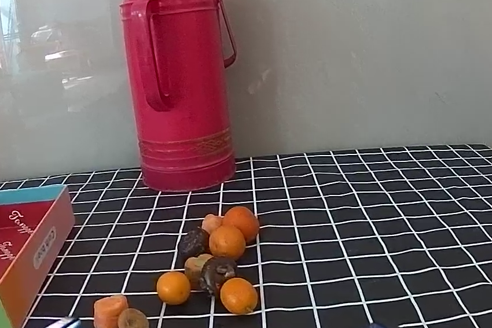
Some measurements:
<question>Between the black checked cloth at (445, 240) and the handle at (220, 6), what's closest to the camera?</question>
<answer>the black checked cloth</answer>
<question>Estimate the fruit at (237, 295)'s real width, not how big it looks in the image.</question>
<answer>3.0 cm</answer>
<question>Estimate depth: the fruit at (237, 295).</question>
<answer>36.0 cm</answer>
